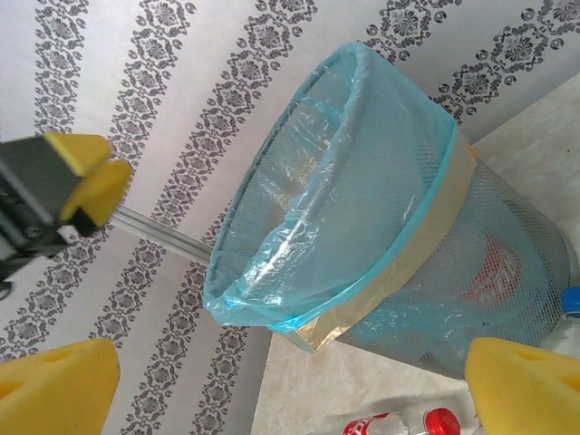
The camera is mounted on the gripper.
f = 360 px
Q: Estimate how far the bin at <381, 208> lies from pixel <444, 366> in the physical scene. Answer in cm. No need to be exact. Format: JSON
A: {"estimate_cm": 20}
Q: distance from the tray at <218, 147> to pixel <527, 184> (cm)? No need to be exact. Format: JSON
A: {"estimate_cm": null}
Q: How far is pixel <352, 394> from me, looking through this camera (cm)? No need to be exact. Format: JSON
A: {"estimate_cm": 52}
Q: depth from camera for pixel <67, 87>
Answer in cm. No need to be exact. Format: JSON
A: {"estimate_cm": 61}
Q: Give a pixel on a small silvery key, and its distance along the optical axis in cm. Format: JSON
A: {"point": null, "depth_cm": null}
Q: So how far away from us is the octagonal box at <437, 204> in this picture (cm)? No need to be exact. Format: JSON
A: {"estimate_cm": null}
